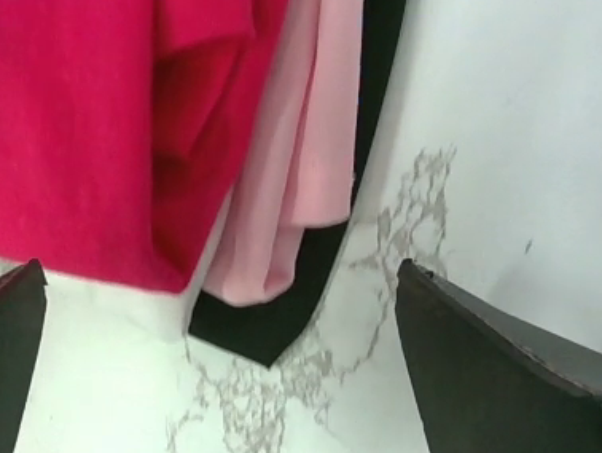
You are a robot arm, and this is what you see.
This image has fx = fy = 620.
<question>How far must the end effector move forward until its tips are level with the pink garment at <295, 185>?</question>
<answer>0.047 m</answer>
<question>With respect to the gripper, is the pink garment at <295, 185> located on the left or on the right?</question>
<answer>Right</answer>
